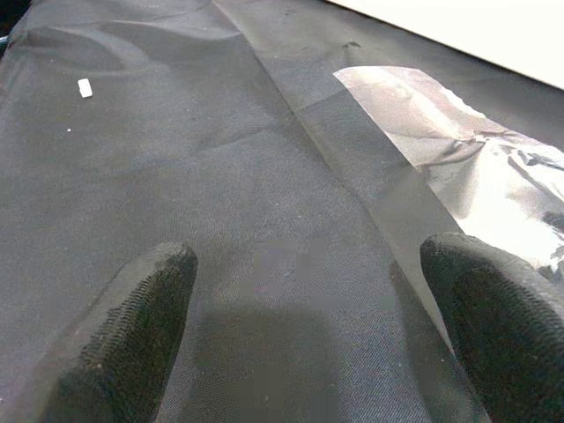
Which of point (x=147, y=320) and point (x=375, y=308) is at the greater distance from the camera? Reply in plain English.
Point (x=375, y=308) is farther.
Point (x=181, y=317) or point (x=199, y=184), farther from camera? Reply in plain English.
Point (x=199, y=184) is further away.
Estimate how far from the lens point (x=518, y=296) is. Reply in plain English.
6.5 cm from the camera.
